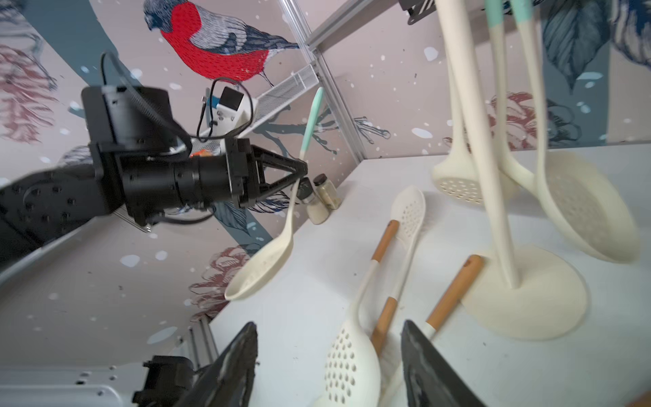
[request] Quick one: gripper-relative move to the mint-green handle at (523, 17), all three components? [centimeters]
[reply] 13.4 cm right, then 12.3 cm up, then 13.2 cm forward.
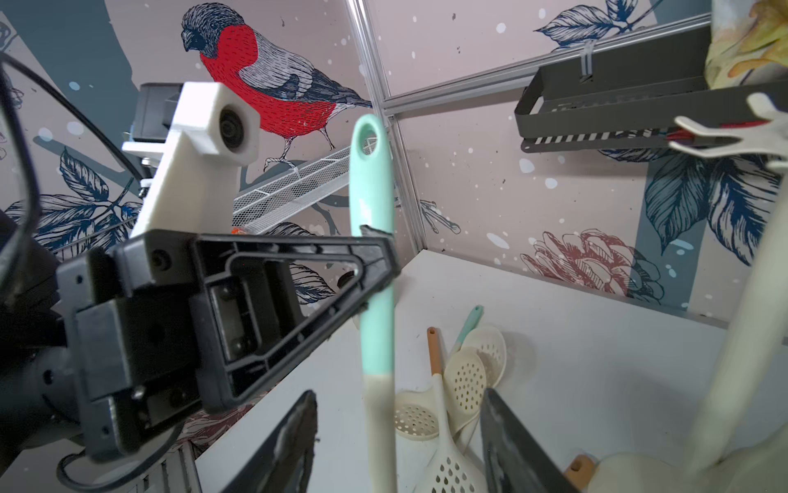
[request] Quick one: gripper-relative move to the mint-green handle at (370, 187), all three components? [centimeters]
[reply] 1.2 cm left, then 5.4 cm up, then 5.8 cm forward.
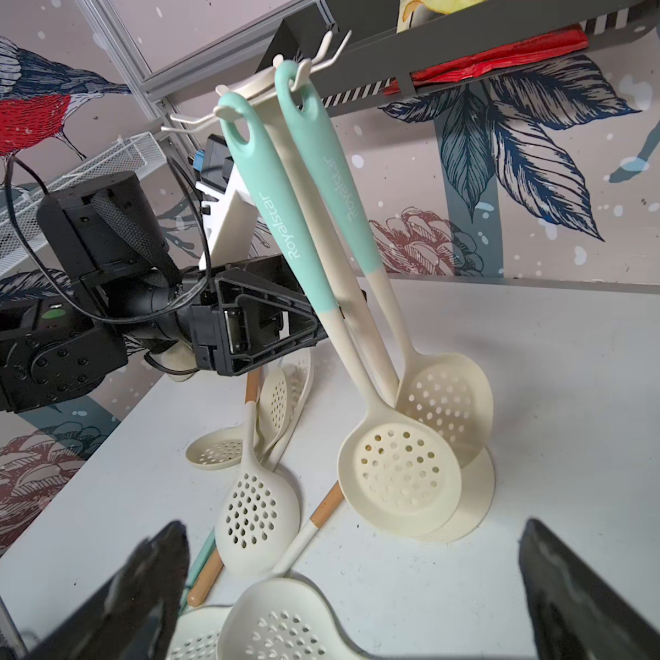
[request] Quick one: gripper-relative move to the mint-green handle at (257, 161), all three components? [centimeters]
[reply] 4.4 cm left, then 7.5 cm up, then 12.2 cm forward.
